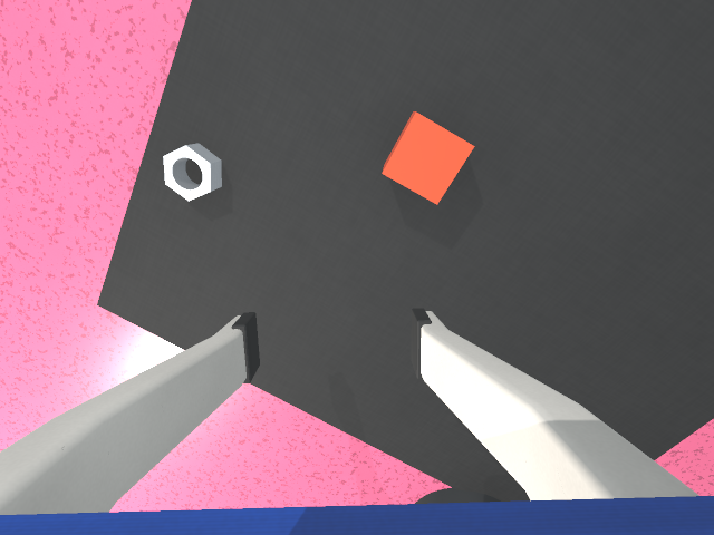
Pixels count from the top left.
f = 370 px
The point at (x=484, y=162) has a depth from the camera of 193 mm.
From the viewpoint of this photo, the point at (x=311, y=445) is 290 mm away.
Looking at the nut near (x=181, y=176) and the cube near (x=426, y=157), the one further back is the nut.
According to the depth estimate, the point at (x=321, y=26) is 177 mm from the camera.
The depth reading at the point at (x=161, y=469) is 320 mm.
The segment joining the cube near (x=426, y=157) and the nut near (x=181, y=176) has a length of 134 mm.
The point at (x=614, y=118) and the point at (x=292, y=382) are 244 mm apart.
